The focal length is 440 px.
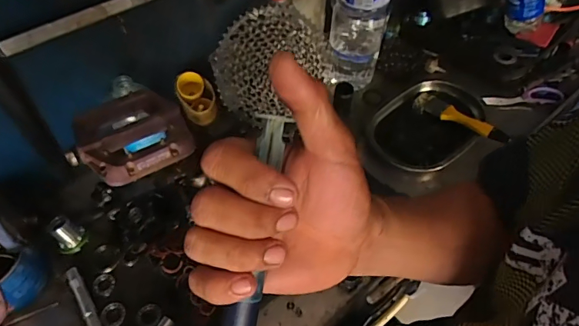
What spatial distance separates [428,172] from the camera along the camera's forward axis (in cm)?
70.2

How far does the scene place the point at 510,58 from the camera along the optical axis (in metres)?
0.78

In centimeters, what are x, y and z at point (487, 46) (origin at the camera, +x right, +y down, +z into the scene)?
(36.4, -21.4, 80.6)

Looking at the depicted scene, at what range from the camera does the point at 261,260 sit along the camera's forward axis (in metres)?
0.23

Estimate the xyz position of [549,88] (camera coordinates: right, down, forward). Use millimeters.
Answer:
(467, -134, 789)

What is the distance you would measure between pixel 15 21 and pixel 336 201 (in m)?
0.42

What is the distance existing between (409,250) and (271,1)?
50.2 centimetres

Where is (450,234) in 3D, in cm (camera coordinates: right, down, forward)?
(13.1, 5.8, 35.9)

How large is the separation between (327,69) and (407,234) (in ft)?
1.59

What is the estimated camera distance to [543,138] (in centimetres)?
36.7

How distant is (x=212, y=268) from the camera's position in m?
0.24

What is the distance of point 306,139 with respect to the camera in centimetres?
25.5

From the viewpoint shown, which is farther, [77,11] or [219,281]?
[77,11]

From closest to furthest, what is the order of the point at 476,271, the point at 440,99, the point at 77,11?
1. the point at 476,271
2. the point at 77,11
3. the point at 440,99

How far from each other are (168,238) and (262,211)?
43.8 cm

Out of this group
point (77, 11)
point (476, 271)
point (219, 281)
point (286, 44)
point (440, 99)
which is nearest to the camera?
point (219, 281)

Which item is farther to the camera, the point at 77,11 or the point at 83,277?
the point at 83,277

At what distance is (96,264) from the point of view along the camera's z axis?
24.33 inches

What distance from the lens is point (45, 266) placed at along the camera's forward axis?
0.59 m

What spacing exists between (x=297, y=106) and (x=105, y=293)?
475 millimetres

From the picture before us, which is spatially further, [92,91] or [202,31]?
[202,31]

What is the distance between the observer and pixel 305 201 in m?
0.26

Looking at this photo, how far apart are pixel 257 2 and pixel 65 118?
34.0cm
